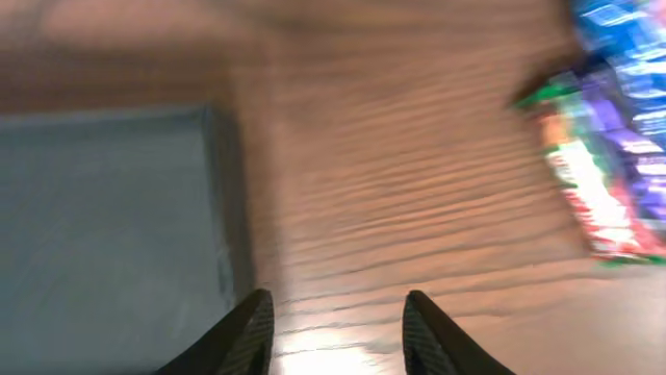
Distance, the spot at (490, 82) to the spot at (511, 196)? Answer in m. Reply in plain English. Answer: Straight-line distance, the spot at (490, 82) to the spot at (511, 196): 0.080 m.
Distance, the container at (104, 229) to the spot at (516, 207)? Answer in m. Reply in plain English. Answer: Straight-line distance, the container at (104, 229) to the spot at (516, 207): 0.271 m.
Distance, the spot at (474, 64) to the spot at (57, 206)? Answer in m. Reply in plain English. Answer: Straight-line distance, the spot at (474, 64) to the spot at (57, 206): 0.279 m.
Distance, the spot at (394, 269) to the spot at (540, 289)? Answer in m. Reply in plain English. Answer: Straight-line distance, the spot at (394, 269) to the spot at (540, 289): 0.111 m.
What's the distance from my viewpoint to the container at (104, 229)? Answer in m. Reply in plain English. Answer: Looking through the camera, the container at (104, 229) is about 0.205 m away.
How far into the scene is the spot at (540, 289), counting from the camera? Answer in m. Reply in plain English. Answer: From the viewpoint of this photo, the spot at (540, 289) is 0.243 m away.
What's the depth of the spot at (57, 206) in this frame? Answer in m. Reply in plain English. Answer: From the viewpoint of this photo, the spot at (57, 206) is 0.201 m away.
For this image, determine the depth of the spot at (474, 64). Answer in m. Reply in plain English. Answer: The depth of the spot at (474, 64) is 0.227 m.
